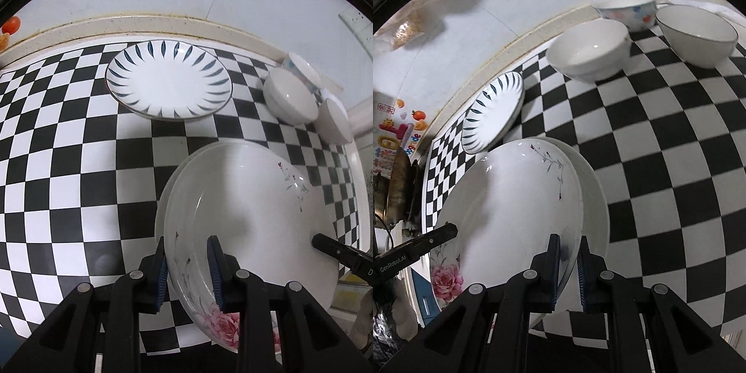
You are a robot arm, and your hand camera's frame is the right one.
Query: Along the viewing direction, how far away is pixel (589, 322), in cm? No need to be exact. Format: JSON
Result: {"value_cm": 15}
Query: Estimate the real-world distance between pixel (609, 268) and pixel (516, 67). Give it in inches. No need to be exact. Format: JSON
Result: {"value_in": 16}
